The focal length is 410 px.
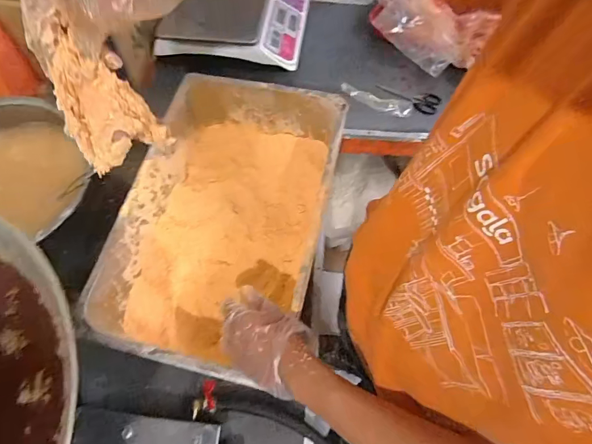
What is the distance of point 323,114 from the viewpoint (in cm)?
79.3

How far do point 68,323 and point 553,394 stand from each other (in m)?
0.474

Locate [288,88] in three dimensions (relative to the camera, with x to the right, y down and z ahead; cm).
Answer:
(-1.6, -25.2, 78.0)

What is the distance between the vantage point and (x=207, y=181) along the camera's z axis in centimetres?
84.7

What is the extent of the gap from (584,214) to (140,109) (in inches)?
15.41

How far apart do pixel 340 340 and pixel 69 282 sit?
95.7cm

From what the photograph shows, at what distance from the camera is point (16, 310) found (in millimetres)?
484

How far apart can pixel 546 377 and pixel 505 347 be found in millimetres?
49

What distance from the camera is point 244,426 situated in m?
0.657

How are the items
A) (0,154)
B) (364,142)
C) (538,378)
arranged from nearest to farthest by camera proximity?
(538,378)
(0,154)
(364,142)

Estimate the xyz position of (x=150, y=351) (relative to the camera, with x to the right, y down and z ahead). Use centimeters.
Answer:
(-20.6, 18.2, 56.2)

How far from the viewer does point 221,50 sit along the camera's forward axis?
0.923m

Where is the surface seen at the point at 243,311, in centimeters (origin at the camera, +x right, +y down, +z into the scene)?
(-7.2, 12.2, 54.8)

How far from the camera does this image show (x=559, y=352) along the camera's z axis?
24.9 cm

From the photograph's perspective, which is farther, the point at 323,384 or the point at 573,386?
the point at 323,384

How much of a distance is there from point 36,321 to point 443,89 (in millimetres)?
931

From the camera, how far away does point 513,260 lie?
290 mm

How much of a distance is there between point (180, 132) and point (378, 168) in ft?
2.281

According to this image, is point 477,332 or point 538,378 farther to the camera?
point 477,332

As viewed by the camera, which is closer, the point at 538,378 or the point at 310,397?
the point at 538,378

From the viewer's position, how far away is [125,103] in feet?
1.343

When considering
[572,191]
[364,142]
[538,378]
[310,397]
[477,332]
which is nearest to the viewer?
[572,191]

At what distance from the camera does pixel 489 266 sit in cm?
31.8
